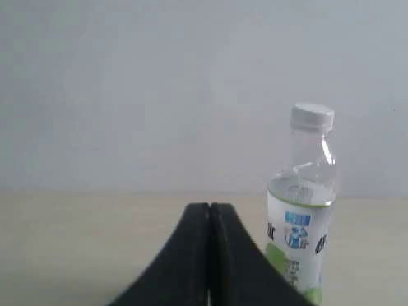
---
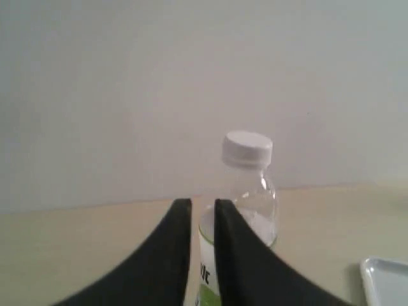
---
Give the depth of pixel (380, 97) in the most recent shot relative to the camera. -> 58.8 centimeters
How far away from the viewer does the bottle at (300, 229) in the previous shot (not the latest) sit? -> 38.7 centimeters
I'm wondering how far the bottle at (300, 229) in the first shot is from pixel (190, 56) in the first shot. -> 33.8 centimeters
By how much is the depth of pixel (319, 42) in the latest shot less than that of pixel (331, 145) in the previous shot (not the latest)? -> 16.9 centimeters
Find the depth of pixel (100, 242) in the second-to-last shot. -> 55.8 centimeters
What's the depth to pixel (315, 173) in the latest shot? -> 62.2 centimeters
